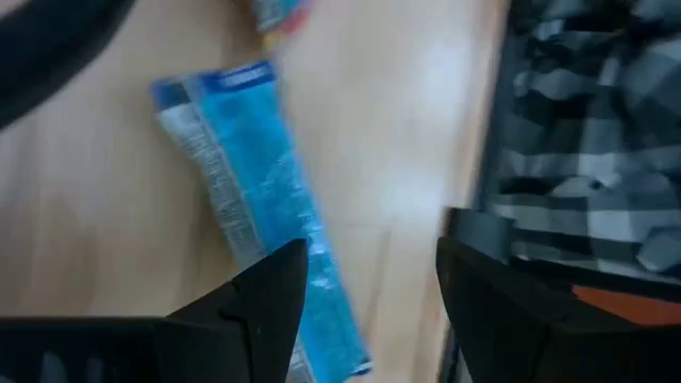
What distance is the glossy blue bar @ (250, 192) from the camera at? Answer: around 106 millimetres
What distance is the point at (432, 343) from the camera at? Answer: around 193 millimetres
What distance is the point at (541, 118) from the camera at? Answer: around 213 millimetres
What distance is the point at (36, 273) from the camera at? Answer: around 94 millimetres
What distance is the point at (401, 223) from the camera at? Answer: around 170 millimetres
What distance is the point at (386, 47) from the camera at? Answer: around 154 millimetres
